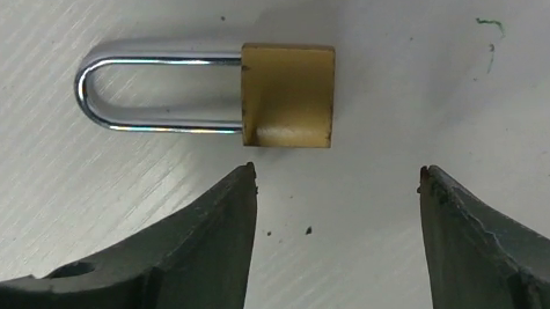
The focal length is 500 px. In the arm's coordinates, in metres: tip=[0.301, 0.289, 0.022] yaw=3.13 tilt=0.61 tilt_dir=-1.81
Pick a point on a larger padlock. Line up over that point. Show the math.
Larger padlock: at (288, 71)
Going straight down, the gripper lands at: (331, 158)
Gap right in the picture: about -0.013 m
Gap up in the picture: about 0.032 m
Picture right, in the arm's axes = (cos(yaw), sin(yaw)) = (cos(3.13), sin(3.13)) = (-1.000, 0.012)
Picture up, in the arm's axes = (-sin(yaw), cos(yaw)) = (-0.012, -1.000)
Move = gap right * picture right + gap up * picture up = -0.013 * (-1.000, 0.012) + 0.032 * (-0.012, -1.000) = (0.013, -0.032) m
New position = tip + move = (0.301, 0.289) + (0.013, -0.032) = (0.314, 0.257) m
Distance to move = sqrt(0.013^2 + (-0.032)^2) = 0.035 m
Lined up already (within 0.02 m)? 0.035 >= 0.02, so no
